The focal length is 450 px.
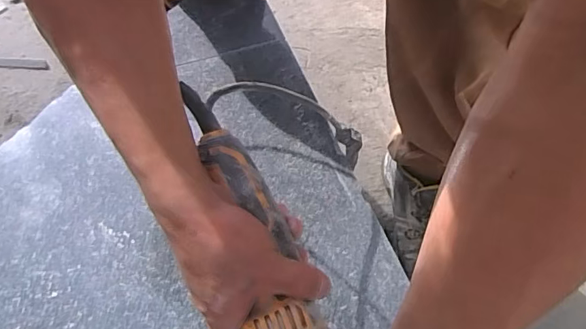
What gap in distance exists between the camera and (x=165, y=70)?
279 millimetres

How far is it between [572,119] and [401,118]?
1.471 feet

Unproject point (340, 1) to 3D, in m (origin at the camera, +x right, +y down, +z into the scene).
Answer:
(0.102, -0.357, 1.034)

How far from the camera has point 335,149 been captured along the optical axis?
1.807 ft

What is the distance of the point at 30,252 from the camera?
1.460 ft

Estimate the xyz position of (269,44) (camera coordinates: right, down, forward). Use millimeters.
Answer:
(-33, -160, 618)

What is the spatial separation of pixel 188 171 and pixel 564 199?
0.627 ft

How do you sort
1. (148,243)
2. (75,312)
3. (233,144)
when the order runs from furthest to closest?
(148,243)
(75,312)
(233,144)

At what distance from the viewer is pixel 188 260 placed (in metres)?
0.270

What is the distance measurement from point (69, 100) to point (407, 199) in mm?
503

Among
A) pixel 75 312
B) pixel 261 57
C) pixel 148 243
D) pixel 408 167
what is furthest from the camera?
pixel 408 167

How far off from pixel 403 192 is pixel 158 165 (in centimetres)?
53.1

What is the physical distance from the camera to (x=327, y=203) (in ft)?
1.691

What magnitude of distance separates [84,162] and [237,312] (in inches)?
12.24

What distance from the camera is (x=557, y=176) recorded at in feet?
0.631

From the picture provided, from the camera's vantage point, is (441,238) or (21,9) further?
(21,9)

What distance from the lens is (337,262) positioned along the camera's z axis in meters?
0.483

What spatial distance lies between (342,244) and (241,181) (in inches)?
8.47

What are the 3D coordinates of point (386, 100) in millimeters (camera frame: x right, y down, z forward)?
(182, -123, 912)

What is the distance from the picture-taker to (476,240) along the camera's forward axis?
0.728 ft

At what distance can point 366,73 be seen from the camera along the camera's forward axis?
3.076 feet

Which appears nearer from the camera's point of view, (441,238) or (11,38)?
(441,238)

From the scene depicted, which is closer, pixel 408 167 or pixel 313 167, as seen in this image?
pixel 313 167
